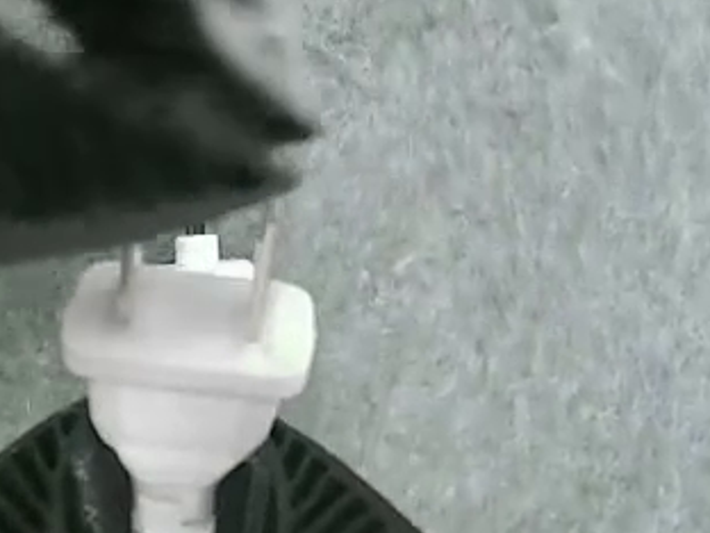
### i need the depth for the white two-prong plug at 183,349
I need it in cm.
12.0

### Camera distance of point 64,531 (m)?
0.110

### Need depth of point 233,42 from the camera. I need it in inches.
3.2

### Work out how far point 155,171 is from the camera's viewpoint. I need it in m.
0.084

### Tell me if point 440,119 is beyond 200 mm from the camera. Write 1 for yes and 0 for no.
1

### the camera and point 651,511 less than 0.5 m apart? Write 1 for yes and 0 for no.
1

